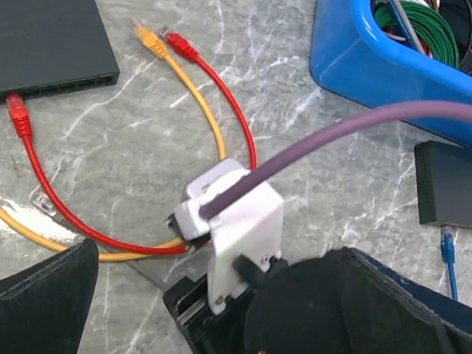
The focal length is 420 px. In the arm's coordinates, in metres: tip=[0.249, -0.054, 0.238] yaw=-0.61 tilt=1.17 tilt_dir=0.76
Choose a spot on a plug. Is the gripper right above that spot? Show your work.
Plug: pixel (447, 236)
Going straight down, the gripper lands at: (113, 285)
Error right in the picture ≈ 0.387 m
Error up in the picture ≈ 0.071 m
Picture right, in the arm's axes = (cos(yaw), sin(yaw)) = (cos(-0.61), sin(-0.61)) = (0.820, -0.573)
Picture up, in the arm's axes = (-sin(yaw), cos(yaw)) = (0.573, 0.820)
Move = error right × picture right + error up × picture up = 0.387 × (0.820, -0.573) + 0.071 × (0.573, 0.820) = (0.358, -0.164) m
Target = tip + move = (0.249, -0.054) + (0.358, -0.164) = (0.607, -0.218) m
Length of the move = √(0.358² + (-0.164)²) = 0.394 m
Lined up (within 0.02 m)? 0.394 ≥ 0.02, so no
